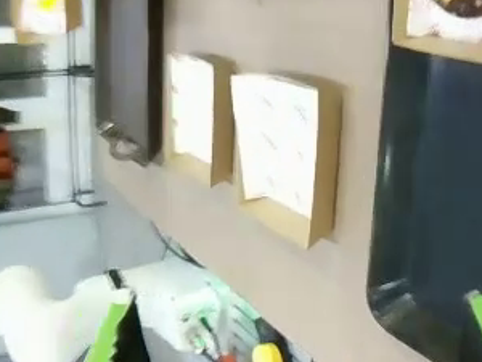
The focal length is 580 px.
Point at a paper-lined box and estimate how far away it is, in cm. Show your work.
Pixel: (285, 113)
Opposite edges: (286, 76), (286, 237)
Size in the image = 237 - 76 = 161 px
Physical size ≈ 15.3 cm
Depth = focal length * physical size / size in the image = 580 * 15.3 / 161 = 55.1 cm
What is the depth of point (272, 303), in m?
0.627
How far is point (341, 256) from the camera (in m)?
0.518
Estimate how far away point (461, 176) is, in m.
0.388
